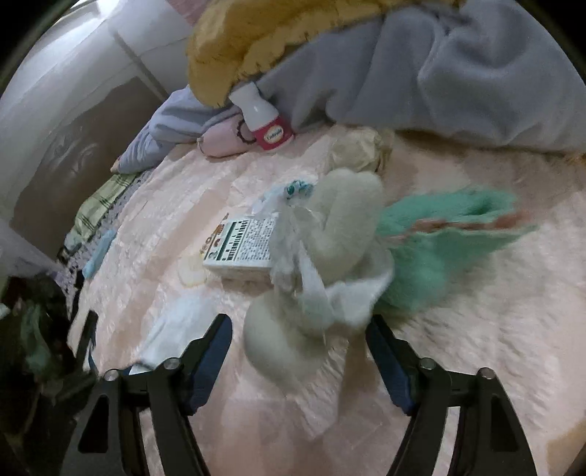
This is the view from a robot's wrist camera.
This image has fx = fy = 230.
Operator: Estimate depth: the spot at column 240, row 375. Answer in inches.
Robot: It's roughly 6 in from the lens.
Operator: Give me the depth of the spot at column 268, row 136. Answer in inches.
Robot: The depth is 11 in.
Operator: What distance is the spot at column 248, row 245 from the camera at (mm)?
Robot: It's roughly 170 mm from the lens.
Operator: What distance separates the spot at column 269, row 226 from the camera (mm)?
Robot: Its depth is about 167 mm.
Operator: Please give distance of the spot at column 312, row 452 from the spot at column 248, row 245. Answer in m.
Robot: Estimated: 0.15 m.
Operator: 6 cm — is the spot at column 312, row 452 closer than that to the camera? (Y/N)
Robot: N
